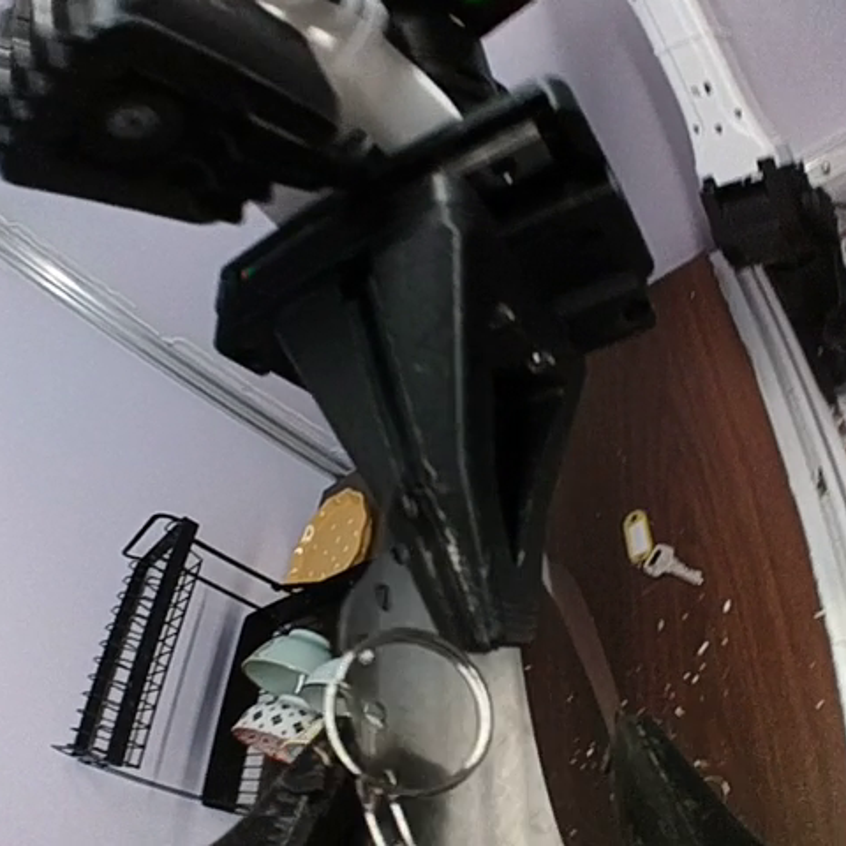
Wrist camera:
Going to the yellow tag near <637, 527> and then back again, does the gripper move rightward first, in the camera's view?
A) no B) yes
B
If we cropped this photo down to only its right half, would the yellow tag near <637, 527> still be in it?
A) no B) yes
B
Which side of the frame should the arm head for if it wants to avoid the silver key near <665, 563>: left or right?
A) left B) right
A
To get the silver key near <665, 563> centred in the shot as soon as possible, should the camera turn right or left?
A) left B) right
B
